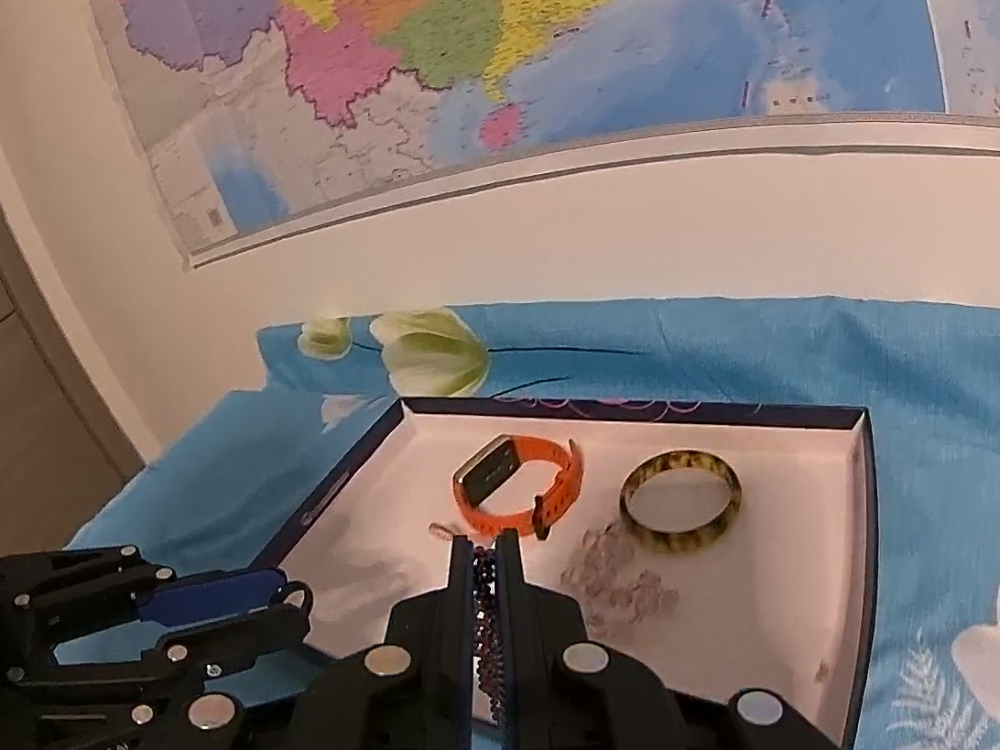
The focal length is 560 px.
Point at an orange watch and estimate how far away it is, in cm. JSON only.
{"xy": [487, 472], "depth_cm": 31.6}
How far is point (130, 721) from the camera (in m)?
0.119
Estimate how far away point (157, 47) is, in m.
0.439
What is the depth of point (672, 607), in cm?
22.1
